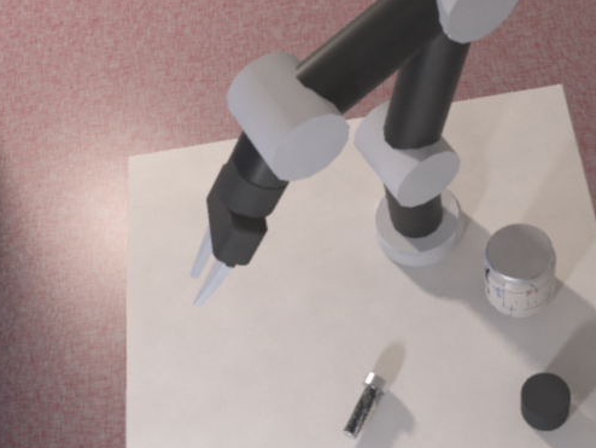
(1) From where the camera is, is the spot at (157, 12) the more distant one compared to the spot at (410, 176)? Write 1 for yes and 0 for no.
Solution: 1
(2) how far between the jar near (519, 269) and the bolt near (364, 403)
Solution: Looks like 0.25 m.
(3) Tell me the distance from the viewpoint to the bolt near (364, 403).
Solution: 1.34 m.
(4) If I'm looking through this camera, how far away is the spot at (508, 236)?
Solution: I'd say 1.33 m.
(5) What distance separates the jar near (519, 269) from the camera?
Solution: About 1.31 m.
